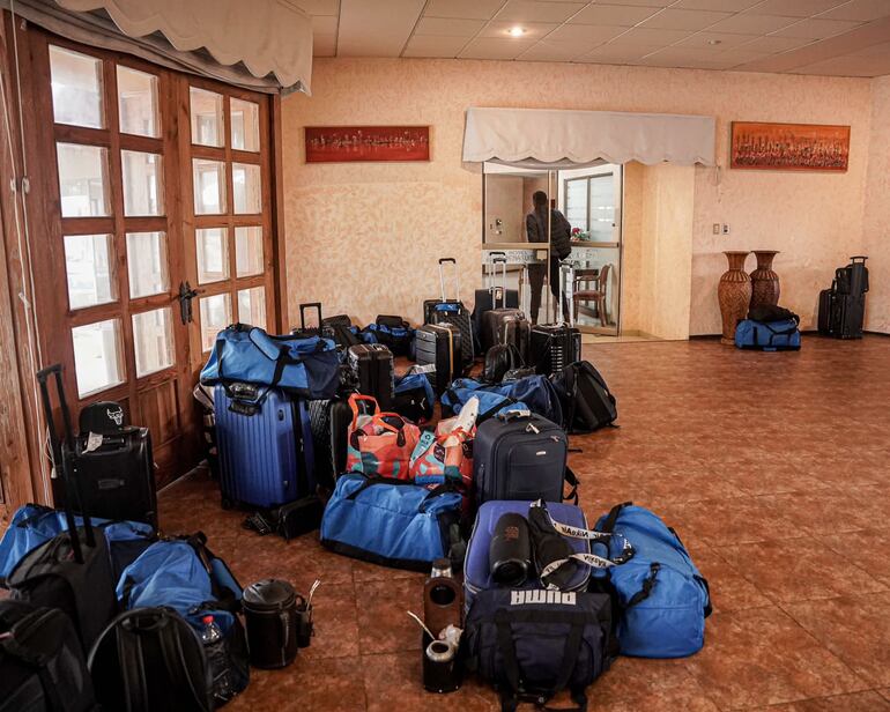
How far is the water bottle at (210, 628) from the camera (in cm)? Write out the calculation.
Edge pixels: (211, 615), (211, 644)
Actual span ≈ 8.4 cm
Apparent span = 644 - 615 = 29 px
Focal length ≈ 780 px
Depth = focal length * actual span / apparent span = 780 * 8.4 / 29 = 225.9 cm
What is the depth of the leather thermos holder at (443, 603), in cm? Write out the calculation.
Edge pixels: (437, 560), (439, 633)
Actual span ≈ 23.4 cm
Apparent span = sqrt((439 - 437)^2 + (633 - 560)^2) = 73 px
Depth = focal length * actual span / apparent span = 780 * 23.4 / 73 = 250.0 cm
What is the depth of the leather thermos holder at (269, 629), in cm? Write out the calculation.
Edge pixels: (269, 578), (270, 669)
Actual span ≈ 27.6 cm
Apparent span = sqrt((270 - 269)^2 + (669 - 578)^2) = 91 px
Depth = focal length * actual span / apparent span = 780 * 27.6 / 91 = 236.6 cm
